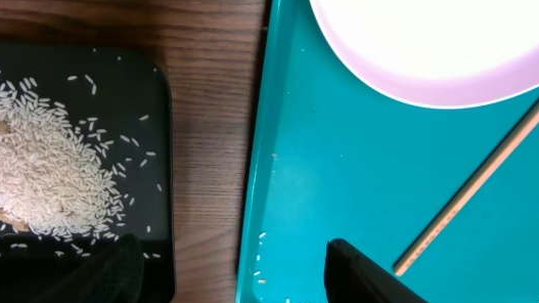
Operator: How far is the teal tray at pixel <364, 159> from where the fingertips are? No need to be exact.
Robot: 163 mm
